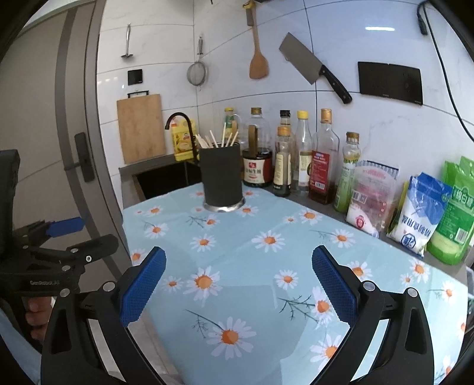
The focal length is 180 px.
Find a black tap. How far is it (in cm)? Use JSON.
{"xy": [177, 114], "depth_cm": 78.8}
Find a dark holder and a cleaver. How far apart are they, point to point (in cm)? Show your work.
Dark holder: pixel (219, 163), depth ≈ 42.4 cm
Cleaver: pixel (293, 50), depth ≈ 39.9 cm
Offset in the image plane ≈ 42.3 cm
Depth offset = 42.4 − 39.9 = 2.5 cm
Distance = √(offset in the image plane² + depth offset²) = √(42.3² + 2.5²) = 42.4 cm
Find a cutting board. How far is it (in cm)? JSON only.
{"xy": [140, 118], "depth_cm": 82.4}
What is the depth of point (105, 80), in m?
0.631
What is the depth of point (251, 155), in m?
0.556
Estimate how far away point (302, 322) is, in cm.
18.9
